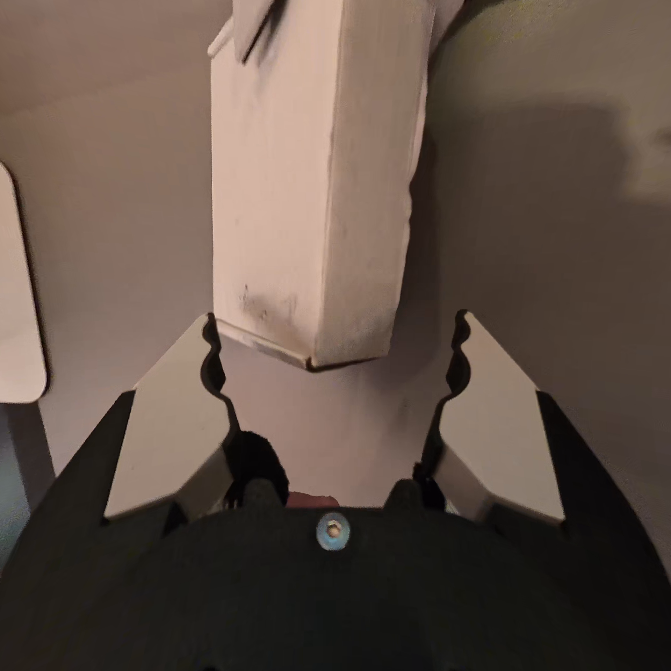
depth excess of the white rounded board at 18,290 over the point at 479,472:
20 cm.
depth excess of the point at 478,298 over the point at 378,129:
9 cm.
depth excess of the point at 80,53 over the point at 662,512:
4 cm.
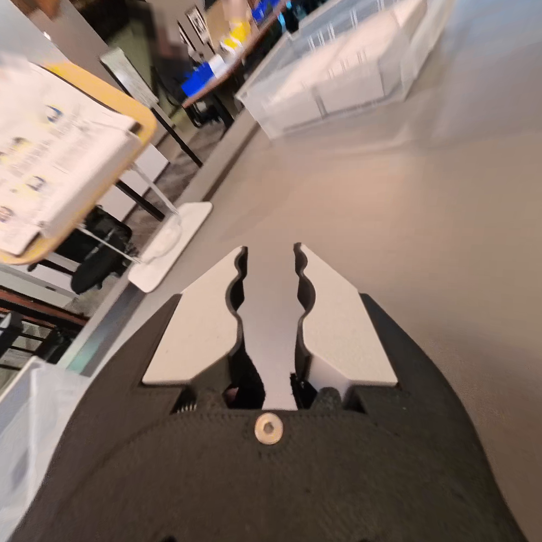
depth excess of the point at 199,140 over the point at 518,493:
429 cm.
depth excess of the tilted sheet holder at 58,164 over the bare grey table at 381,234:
14 cm.
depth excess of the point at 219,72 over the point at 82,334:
156 cm.
